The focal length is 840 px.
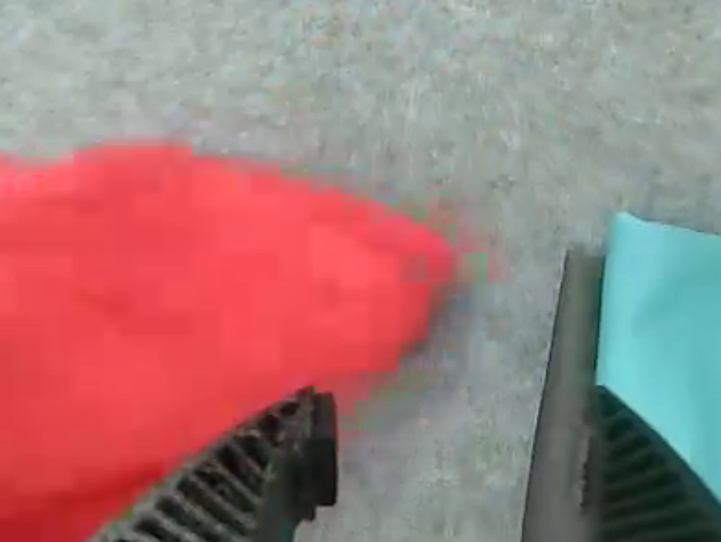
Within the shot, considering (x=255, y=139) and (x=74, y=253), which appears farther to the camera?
(x=255, y=139)

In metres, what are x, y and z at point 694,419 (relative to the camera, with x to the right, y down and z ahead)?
(0.106, 0.047, 0.262)

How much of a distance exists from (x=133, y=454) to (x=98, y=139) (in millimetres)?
114

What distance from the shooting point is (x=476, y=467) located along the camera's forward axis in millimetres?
290

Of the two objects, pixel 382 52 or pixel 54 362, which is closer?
pixel 54 362

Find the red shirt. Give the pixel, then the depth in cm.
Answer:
(47, 351), 26.4 cm

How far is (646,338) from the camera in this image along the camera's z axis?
0.268 metres

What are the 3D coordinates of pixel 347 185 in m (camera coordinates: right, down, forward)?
(-0.005, -0.031, 0.301)

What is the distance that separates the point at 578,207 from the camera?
0.979ft

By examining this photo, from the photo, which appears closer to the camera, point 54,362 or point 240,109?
point 54,362

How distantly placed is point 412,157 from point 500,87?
41 millimetres

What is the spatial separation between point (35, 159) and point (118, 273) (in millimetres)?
65

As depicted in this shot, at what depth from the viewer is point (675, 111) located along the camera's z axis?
0.301m

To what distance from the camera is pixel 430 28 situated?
1.005ft

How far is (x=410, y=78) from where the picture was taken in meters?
0.305

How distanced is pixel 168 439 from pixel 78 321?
46mm

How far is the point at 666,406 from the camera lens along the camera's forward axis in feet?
0.861

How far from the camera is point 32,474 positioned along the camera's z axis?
258 millimetres
